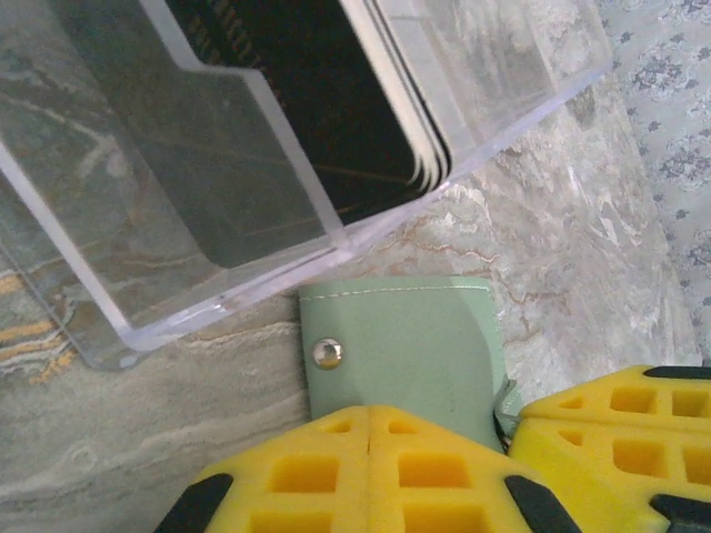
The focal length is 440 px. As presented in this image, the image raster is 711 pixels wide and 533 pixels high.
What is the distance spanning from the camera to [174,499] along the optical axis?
7.6cm

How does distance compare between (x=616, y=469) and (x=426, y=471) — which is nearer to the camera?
(x=426, y=471)

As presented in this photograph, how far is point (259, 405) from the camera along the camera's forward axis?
9.1 centimetres

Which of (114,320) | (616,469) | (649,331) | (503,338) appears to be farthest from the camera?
(649,331)

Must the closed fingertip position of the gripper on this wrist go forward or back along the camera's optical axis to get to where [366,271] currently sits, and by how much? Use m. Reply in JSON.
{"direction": "forward", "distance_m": 0.031}

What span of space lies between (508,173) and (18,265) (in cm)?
19.6

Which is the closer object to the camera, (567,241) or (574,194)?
(567,241)

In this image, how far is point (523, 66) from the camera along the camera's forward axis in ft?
0.868

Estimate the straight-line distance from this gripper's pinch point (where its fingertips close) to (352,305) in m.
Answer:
0.032

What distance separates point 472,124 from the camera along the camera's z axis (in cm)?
19.4

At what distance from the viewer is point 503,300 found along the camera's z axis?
17.9cm

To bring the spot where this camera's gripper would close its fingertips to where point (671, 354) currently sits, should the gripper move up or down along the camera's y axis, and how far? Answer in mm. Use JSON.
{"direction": "down", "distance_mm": 46}

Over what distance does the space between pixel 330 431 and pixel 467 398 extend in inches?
2.62

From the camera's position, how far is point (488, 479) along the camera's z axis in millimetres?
61

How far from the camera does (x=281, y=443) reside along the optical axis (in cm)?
7.2

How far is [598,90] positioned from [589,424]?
40.7 cm

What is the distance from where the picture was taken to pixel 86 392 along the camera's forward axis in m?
0.070

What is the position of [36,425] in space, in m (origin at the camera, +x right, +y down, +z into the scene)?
(-0.049, 0.024, 0.065)

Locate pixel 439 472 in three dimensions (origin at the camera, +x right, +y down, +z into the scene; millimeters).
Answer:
(13, 33, 70)

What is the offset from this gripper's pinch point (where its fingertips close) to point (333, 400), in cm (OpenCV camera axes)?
(-0.8, -0.3, 1.1)

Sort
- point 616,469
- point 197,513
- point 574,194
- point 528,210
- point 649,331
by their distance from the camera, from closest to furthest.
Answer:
1. point 197,513
2. point 616,469
3. point 528,210
4. point 574,194
5. point 649,331

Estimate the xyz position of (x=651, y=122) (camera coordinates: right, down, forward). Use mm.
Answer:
(354, -176, 526)

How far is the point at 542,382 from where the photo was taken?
19.0cm

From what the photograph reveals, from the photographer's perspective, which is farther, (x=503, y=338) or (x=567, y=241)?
(x=567, y=241)

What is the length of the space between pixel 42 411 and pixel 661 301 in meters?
0.487

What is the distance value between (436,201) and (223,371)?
100 mm
